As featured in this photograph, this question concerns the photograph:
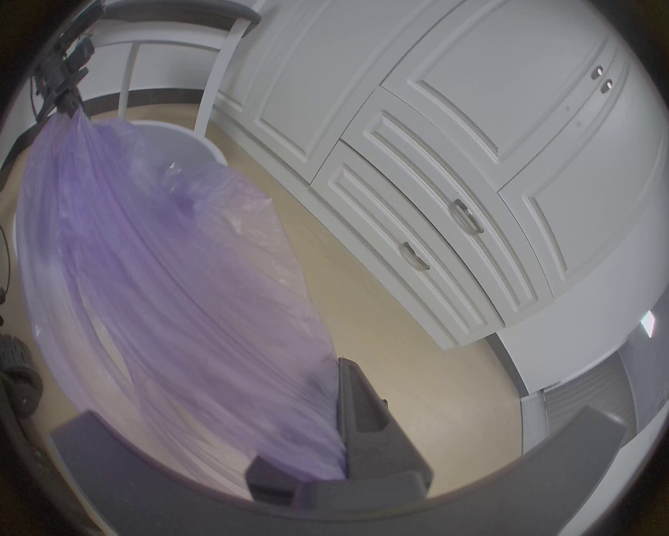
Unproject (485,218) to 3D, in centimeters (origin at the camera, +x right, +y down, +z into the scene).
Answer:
(38.1, -12.5, 36.3)

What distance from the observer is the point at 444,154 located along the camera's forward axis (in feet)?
1.146

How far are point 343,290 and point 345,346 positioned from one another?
6.15 inches

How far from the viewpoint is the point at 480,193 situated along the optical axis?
346 millimetres

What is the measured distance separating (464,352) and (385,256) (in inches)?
27.03

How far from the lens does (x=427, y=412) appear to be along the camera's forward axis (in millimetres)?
417

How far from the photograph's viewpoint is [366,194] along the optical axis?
1.629 feet

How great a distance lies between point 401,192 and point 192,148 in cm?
46.0

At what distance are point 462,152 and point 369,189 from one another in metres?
0.266

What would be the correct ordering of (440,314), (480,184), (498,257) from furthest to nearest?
(440,314)
(498,257)
(480,184)

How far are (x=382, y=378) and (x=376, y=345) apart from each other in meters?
0.088

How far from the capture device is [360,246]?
595mm

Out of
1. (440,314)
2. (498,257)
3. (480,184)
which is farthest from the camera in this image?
(440,314)

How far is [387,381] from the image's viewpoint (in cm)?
41.2

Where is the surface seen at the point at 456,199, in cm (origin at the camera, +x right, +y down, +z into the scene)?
(30.6, -17.3, 38.2)

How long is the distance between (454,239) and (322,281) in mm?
375

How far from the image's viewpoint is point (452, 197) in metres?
0.386

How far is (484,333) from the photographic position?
1.620 feet

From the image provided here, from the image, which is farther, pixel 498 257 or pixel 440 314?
pixel 440 314

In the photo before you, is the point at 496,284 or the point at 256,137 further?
the point at 256,137

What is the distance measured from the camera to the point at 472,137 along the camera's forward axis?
0.299 meters

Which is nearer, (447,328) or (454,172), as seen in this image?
(454,172)

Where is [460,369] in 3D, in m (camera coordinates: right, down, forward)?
(0.555, 0.443, 0.633)
